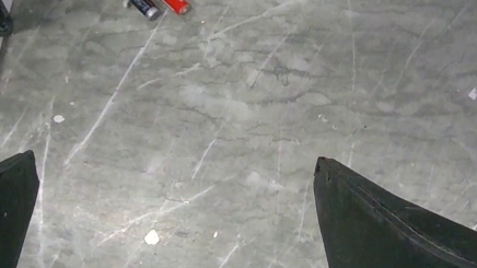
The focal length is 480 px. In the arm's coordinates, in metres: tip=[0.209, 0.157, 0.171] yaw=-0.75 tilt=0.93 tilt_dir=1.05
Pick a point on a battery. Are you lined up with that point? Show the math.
Battery: pixel (146, 6)
Going straight down, the gripper lands at: (255, 139)
Offset right in the image: about -0.071 m
Offset up in the image: about 0.088 m
Image right, in the arm's axes = (cos(yaw), sin(yaw)) = (cos(-0.75), sin(-0.75)) = (0.732, -0.682)
Image up, in the arm's axes = (-sin(yaw), cos(yaw)) = (0.682, 0.732)
Move = offset right * image right + offset up * image up = -0.071 * (0.732, -0.682) + 0.088 * (0.682, 0.732) = (0.008, 0.113) m
New position = tip + move = (0.209, 0.157) + (0.008, 0.113) = (0.217, 0.270) m
Length of the move = sqrt(0.008^2 + 0.113^2) = 0.113 m
Lined up (within 0.02 m)? 0.113 >= 0.02, so no
